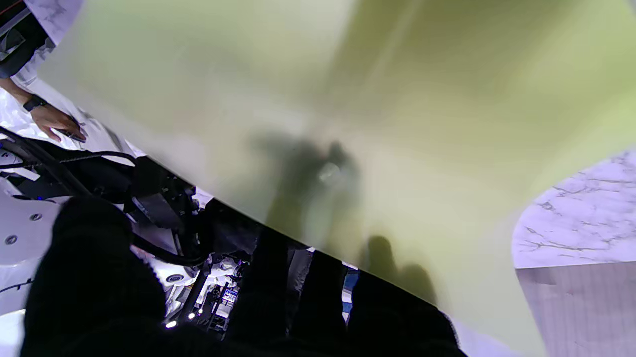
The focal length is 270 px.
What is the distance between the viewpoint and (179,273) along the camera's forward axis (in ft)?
0.681

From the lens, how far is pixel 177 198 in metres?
0.186

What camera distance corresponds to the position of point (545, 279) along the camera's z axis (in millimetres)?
455

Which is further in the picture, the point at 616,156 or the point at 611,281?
the point at 611,281

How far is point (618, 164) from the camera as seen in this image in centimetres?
20.6

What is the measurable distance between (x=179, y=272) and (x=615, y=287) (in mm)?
573

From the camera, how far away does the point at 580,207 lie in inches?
10.39

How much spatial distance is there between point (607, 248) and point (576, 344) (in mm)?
203

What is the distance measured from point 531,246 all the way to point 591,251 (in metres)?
0.057

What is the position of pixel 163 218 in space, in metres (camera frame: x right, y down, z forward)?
(-0.105, 0.027, 0.183)

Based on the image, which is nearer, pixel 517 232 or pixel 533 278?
pixel 517 232

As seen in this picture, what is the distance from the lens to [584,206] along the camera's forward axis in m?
0.259

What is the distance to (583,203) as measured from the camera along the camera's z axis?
0.842 ft

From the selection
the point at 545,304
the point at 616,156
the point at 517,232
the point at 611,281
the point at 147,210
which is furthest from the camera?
the point at 545,304

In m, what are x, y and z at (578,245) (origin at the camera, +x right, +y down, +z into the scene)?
(0.305, 0.078, 0.321)

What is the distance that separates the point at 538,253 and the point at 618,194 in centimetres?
17.2

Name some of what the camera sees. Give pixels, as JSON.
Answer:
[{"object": "dark wristband", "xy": [33, 103]}]

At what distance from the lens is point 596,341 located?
1.260 feet
